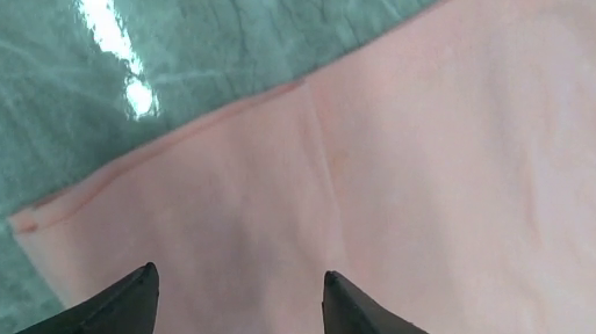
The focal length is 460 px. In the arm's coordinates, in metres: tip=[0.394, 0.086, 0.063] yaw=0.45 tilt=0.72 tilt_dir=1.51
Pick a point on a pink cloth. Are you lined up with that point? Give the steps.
Pink cloth: pixel (446, 167)
Spot straight below the gripper: (198, 238)
Offset right in the image ≈ 0.127 m
Offset up in the image ≈ 0.026 m
Image right, in the arm's axes = (cos(yaw), sin(yaw)) = (cos(0.45), sin(0.45)) = (0.900, 0.435)
Image up, in the arm's axes = (-sin(yaw), cos(yaw)) = (-0.435, 0.900)
Move = offset right × image right + offset up × image up = 0.127 × (0.900, 0.435) + 0.026 × (-0.435, 0.900) = (0.103, 0.079) m
New position = tip + move = (0.394, 0.086) + (0.103, 0.079) = (0.497, 0.165) m
Distance to move = √(0.103² + 0.079²) = 0.130 m
Lined up (within 0.02 m)? 0.130 ≥ 0.02, so no
